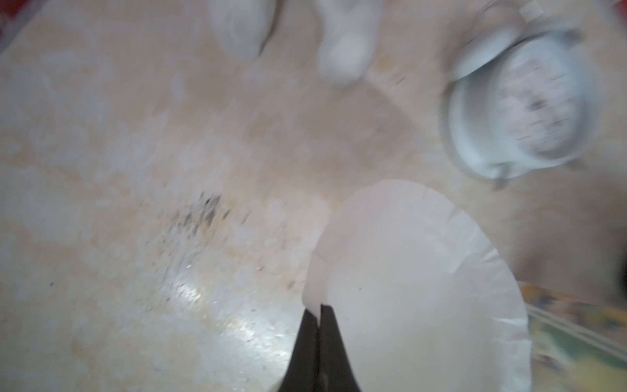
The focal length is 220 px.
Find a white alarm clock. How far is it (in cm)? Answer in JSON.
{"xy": [521, 116], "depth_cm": 19.3}
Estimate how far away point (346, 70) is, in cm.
18.6
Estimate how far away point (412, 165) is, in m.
0.221
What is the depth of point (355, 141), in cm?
21.2
